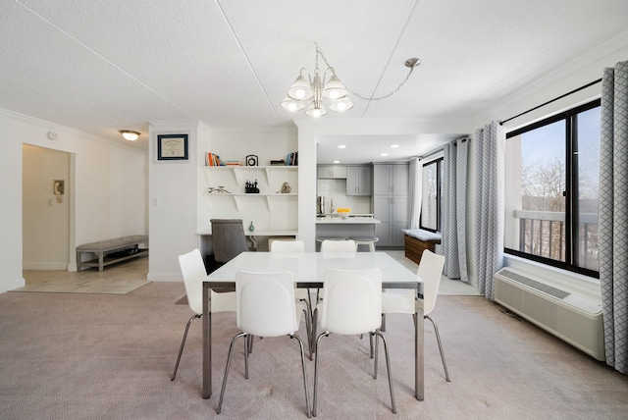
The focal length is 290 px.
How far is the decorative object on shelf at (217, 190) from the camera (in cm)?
468.8
